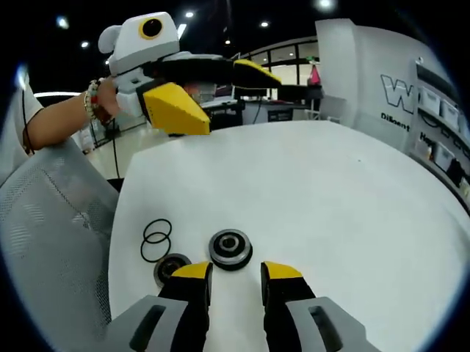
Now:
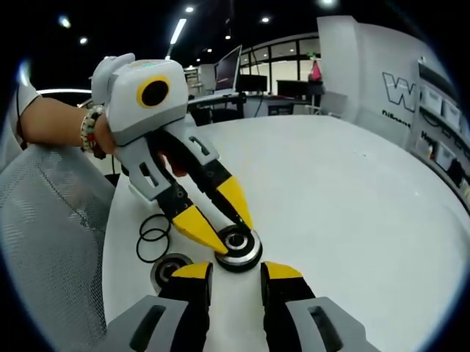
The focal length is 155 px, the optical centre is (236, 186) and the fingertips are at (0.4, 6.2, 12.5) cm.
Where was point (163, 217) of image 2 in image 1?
[165, 221]
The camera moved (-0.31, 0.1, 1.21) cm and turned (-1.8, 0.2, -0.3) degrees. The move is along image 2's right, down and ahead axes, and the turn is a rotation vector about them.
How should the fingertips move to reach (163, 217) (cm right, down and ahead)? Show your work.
In image 1: (165, 221)
Lens distortion: small
Without the rotation = (165, 221) rotated by (1.8, -0.2, 0.3) degrees = (165, 216)
Disparity in x = 165 − 163 = 2 px, too small to triangulate
Depth by eye ≈ 18.1 cm
Right of the camera ≈ -9.4 cm
Down from the camera ≈ 4.0 cm
Offset = (right, down, depth) − fingertips = (-9.4, 4.0, 18.1) − (0.4, 6.2, 12.5) = (-9.8, -2.2, 5.6) cm
If I closed now, would that point be between the fingertips? no
